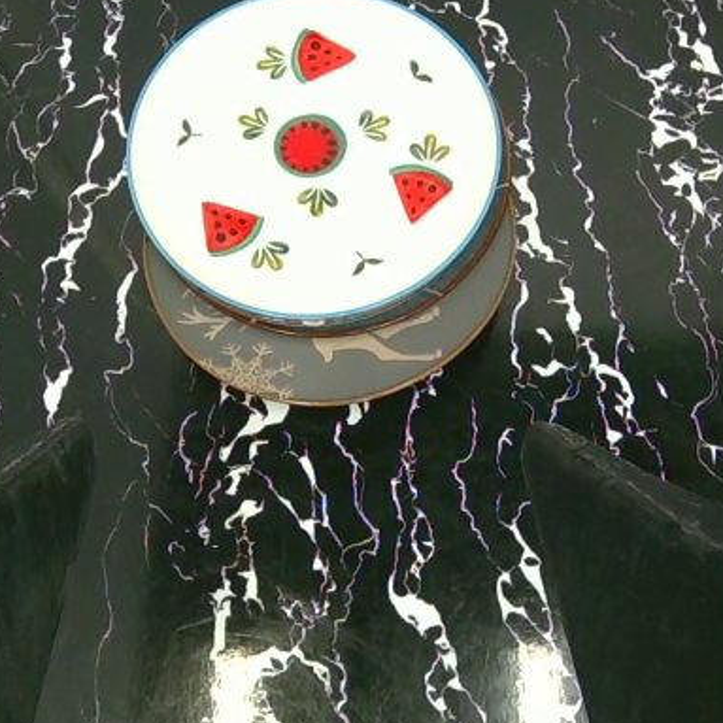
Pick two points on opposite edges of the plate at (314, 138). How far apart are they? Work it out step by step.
Physical span ≈ 20.4 cm
Opposite edges: (129, 157), (501, 157)
Apparent span = 501 - 129 = 372 px
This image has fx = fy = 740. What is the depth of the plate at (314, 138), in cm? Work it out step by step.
Depth = focal length * physical span / apparent span = 740 * 20.4 / 372 = 40.6 cm
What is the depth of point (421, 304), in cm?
39.6
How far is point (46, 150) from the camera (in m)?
0.502
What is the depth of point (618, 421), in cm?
39.9
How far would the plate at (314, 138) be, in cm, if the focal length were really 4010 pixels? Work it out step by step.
Depth = focal length * physical span / apparent span = 4010 * 20.4 / 372 = 219.9 cm
